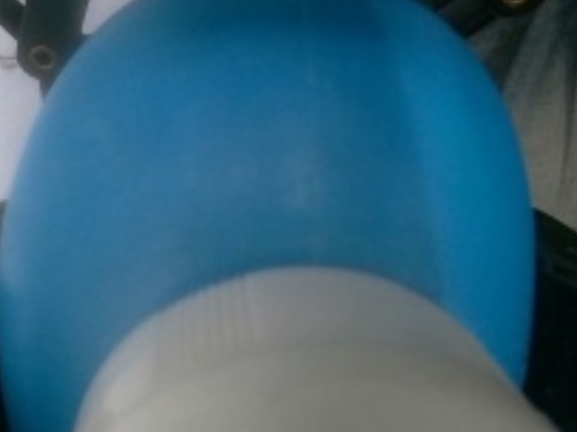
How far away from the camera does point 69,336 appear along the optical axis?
68 mm

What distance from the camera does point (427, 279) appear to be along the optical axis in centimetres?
7.1

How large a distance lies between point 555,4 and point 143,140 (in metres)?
0.42

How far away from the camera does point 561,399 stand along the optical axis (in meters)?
0.09

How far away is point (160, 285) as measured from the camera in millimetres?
66

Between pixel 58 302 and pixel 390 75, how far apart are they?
46 millimetres

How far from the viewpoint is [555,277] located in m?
0.09

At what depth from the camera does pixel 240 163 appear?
0.221 feet

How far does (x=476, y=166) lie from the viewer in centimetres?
7.6

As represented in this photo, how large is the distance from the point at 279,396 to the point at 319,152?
0.093 ft

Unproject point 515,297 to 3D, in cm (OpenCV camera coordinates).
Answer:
(2.7, 1.0, 8.0)

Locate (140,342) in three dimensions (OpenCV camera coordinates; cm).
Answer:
(-1.5, 1.3, 6.0)

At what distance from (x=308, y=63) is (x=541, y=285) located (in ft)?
0.15

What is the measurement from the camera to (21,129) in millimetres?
245

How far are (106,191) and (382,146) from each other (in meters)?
0.03

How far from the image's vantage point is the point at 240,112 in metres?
0.07

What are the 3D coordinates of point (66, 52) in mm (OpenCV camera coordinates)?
(-39, -29, 104)
